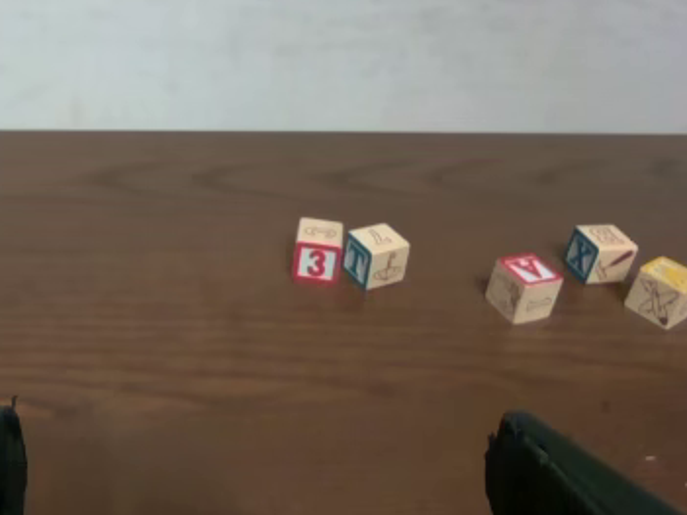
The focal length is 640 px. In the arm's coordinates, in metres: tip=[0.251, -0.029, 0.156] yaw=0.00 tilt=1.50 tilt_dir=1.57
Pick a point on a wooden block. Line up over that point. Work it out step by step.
Wooden block: at (599, 255)
Spot straight below the gripper: below the picture
Offset right in the picture ≈ 0.237 m
Offset up in the picture ≈ 0.286 m
Picture right, in the arm's axes = (cos(yaw), sin(yaw)) = (cos(0.00), sin(0.00)) = (1.000, 0.000)
Picture up, in the arm's axes = (-sin(yaw), cos(yaw)) = (0.000, 1.000)
Move = offset right × picture right + offset up × picture up = 0.237 × (1.000, 0.000) + 0.286 × (0.000, 1.000) = (0.237, 0.286) m
Goal = tip + move = (0.251, -0.029) + (0.237, 0.286) = (0.488, 0.257) m
Distance to move = √(0.237² + 0.286²) = 0.371 m
Lined up already (within 0.02 m)? 0.371 ≥ 0.02, so no
